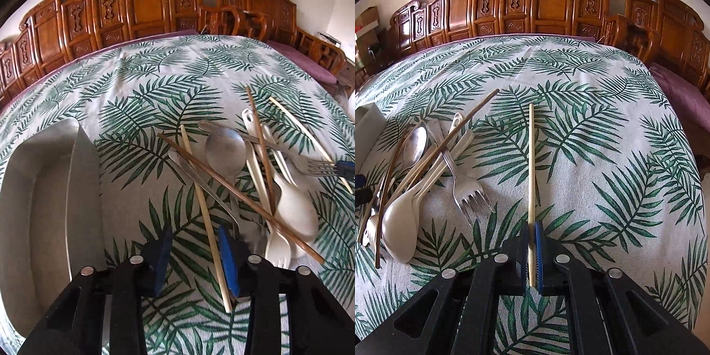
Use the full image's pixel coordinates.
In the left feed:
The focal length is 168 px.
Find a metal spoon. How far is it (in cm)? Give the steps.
Location: (225, 149)
Endpoints: (205, 142), (245, 163)
Size in the image = √((245 - 205)² + (163 - 142)²) = 45 px
Real size ≈ 4.5 cm
Distance = focal length × real size / size in the image = 168 × 4.5 / 45 = 16.8 cm
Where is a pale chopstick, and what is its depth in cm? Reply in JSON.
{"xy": [207, 218], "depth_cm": 14.3}
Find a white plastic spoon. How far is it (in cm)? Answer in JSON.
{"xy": [294, 207], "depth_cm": 12.6}
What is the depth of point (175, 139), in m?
0.182
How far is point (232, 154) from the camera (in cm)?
16.5
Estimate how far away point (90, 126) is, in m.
0.190
